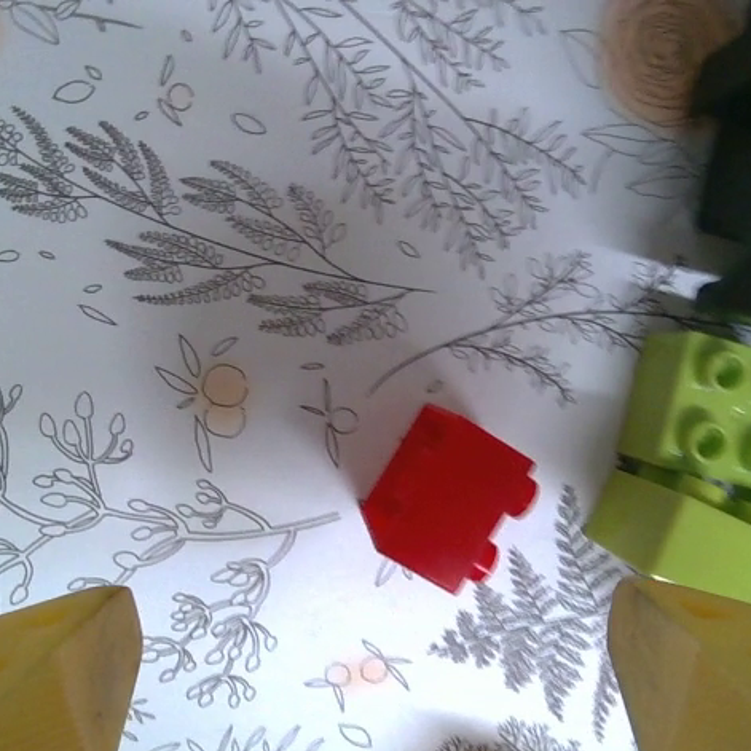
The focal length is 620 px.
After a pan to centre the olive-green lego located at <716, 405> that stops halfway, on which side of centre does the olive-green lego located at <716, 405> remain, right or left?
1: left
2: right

2

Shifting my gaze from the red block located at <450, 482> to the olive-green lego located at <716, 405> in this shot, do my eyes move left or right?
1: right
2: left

1

